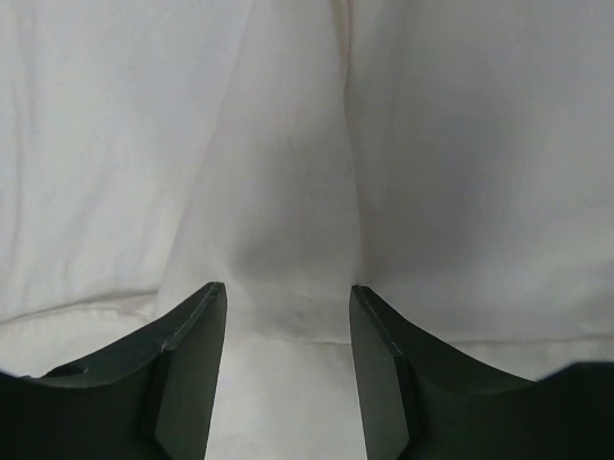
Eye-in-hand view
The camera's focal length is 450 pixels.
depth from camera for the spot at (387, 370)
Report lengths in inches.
3.7

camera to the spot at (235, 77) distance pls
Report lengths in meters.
0.151

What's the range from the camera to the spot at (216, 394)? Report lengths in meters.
0.212

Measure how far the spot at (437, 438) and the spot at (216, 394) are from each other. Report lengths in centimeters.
17.0

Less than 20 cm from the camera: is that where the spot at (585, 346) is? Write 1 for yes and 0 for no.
1

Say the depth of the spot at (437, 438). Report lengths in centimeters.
6.2

